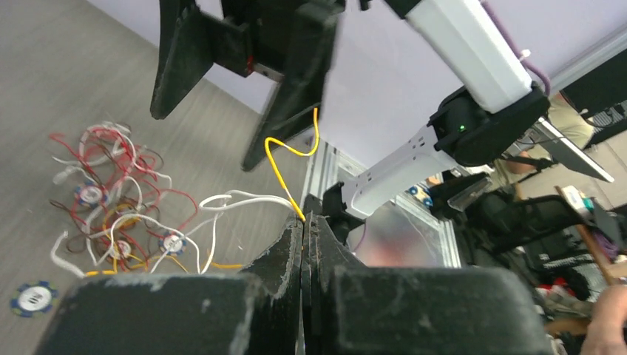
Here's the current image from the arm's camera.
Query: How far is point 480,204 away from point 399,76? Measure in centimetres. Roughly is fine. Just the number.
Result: 224
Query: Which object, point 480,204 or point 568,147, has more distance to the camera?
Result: point 480,204
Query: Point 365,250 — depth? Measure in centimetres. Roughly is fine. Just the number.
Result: 77
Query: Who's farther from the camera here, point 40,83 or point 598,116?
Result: point 598,116
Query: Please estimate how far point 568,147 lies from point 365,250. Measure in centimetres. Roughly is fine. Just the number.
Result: 64
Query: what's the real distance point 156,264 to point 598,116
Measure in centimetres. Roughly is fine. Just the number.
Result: 105
